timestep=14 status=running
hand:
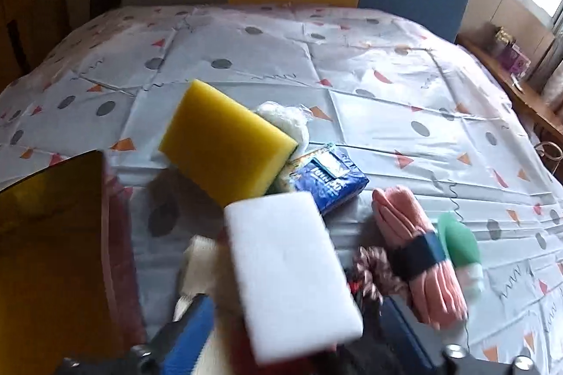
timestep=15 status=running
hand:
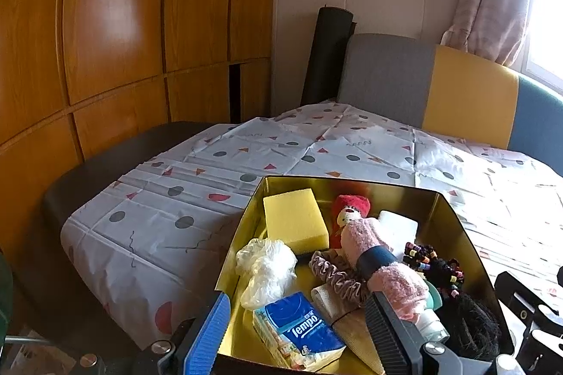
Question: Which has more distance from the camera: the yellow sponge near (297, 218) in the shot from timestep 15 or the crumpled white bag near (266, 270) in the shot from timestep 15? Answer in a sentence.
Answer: The yellow sponge is more distant.

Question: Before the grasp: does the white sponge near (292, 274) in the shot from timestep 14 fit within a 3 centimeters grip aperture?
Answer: No

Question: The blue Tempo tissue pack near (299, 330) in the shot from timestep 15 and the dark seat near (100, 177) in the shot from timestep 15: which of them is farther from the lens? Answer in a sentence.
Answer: The dark seat lies farther out.

